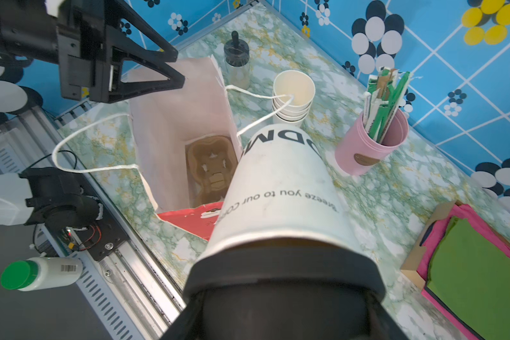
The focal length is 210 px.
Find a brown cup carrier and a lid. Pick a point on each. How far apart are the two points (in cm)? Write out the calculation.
Brown cup carrier: at (211, 156), depth ≈ 53.1 cm
Lid: at (234, 47), depth ≈ 52.5 cm
Offset in the image plane ≈ 25.4 cm
Depth offset = 53.1 − 52.5 = 0.6 cm
Distance = √(offset in the image plane² + depth offset²) = √(25.4² + 0.6²) = 25.4 cm
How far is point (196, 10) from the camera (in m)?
0.69
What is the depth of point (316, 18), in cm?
68.1
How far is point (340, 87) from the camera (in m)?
0.66
